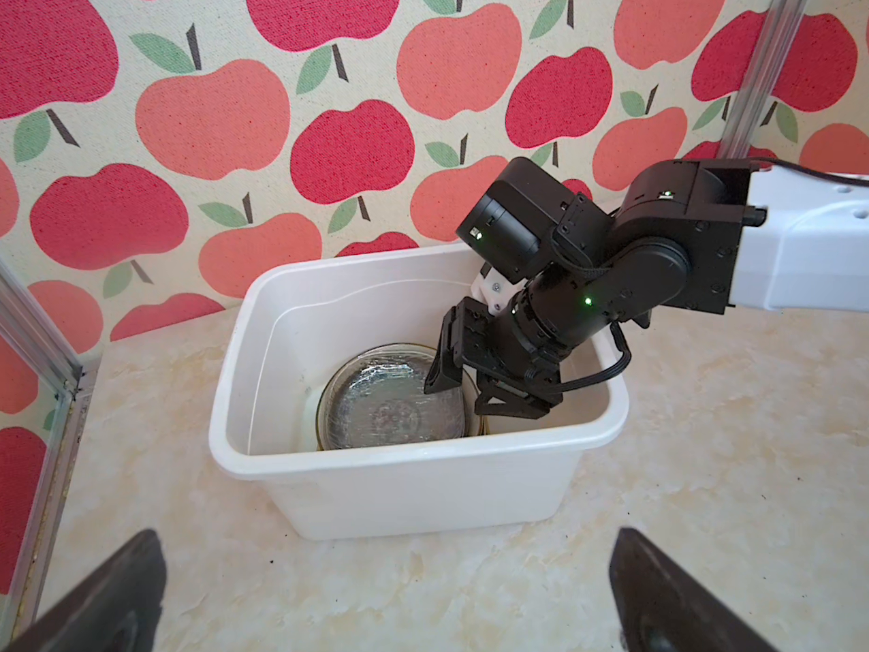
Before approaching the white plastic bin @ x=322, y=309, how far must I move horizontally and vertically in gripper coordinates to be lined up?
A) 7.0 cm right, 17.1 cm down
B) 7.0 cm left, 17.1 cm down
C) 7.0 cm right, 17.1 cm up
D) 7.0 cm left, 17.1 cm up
B
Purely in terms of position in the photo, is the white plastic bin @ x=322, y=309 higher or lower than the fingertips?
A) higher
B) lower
A
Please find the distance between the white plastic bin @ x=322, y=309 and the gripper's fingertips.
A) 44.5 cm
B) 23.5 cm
A
